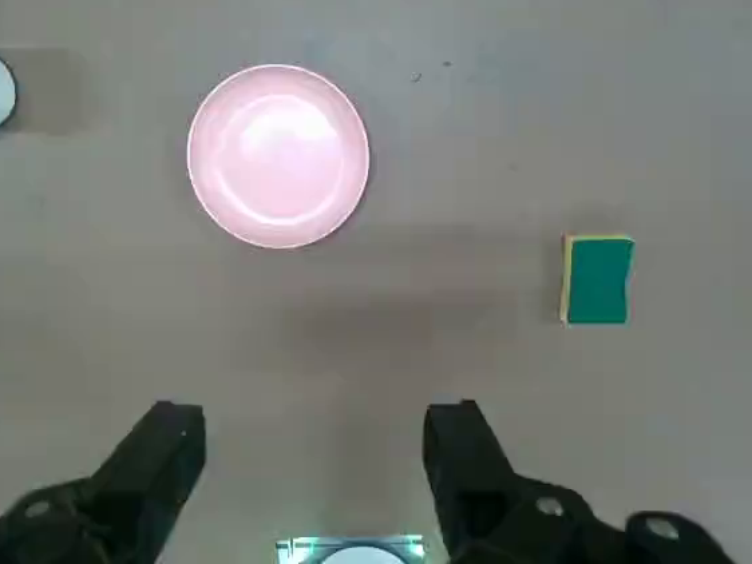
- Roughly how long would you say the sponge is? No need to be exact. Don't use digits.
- One hundred two millimetres.
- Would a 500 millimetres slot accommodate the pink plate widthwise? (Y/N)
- Y.
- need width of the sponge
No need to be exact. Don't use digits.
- Sixty-nine millimetres.
